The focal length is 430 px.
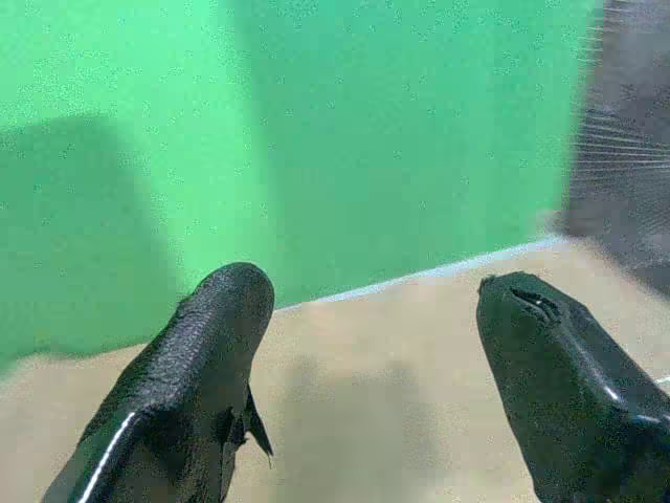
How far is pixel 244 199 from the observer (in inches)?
13.02

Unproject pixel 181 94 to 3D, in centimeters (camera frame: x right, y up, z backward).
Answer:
(-10.4, 10.3, -28.1)

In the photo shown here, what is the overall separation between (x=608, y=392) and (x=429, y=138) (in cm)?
29.8

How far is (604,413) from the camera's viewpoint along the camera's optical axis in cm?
6.1

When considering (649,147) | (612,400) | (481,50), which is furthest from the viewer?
(649,147)

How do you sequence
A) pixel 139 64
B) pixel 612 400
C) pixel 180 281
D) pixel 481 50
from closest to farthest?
pixel 612 400
pixel 139 64
pixel 481 50
pixel 180 281

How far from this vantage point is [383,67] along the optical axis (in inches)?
11.77

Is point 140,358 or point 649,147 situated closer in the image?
point 140,358

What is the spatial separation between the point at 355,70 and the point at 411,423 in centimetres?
23.9

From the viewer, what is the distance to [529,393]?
0.079 m

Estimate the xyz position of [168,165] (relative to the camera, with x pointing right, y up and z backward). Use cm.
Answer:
(-12.2, 6.1, -30.4)

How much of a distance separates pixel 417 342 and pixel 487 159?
0.164 metres

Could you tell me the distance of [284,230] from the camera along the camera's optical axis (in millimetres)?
352

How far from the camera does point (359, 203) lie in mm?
354

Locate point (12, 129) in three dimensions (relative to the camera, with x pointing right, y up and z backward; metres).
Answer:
(-0.206, 0.076, -0.268)

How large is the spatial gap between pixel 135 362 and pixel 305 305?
0.317 m

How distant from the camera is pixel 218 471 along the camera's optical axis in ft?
0.235

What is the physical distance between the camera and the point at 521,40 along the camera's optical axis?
1.016ft

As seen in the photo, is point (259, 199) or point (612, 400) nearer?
point (612, 400)

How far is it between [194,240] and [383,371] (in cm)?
17.8

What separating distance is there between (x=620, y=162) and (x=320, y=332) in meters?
0.400

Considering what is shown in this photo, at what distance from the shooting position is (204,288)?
8.1cm

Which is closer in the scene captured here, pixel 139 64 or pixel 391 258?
pixel 139 64
